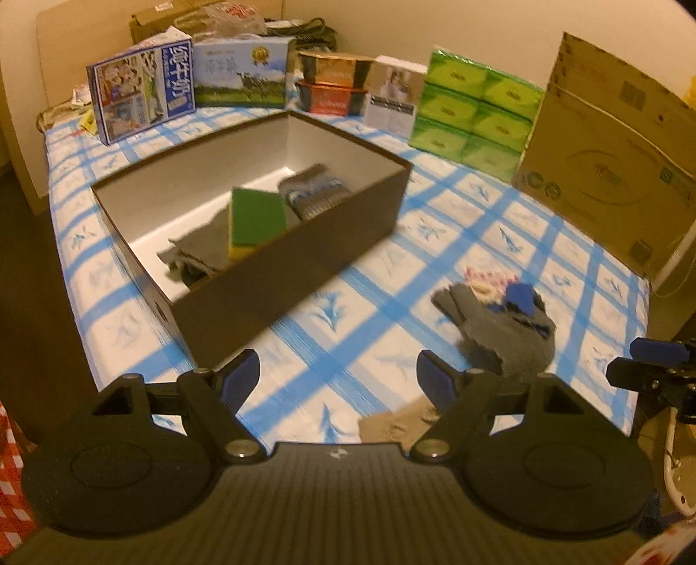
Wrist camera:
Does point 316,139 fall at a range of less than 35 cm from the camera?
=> No
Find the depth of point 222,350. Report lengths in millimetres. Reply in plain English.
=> Relative to the camera, point 222,350 sits at a depth of 299 mm.
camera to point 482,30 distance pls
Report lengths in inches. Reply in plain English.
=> The camera sees point 482,30 at a depth of 34.4 in.
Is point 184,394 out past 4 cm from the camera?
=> Yes
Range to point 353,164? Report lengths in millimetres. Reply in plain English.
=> Looking through the camera, point 353,164 is about 479 mm away.
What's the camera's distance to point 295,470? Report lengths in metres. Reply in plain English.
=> From where the picture was taken, point 295,470 is about 0.053 m away.
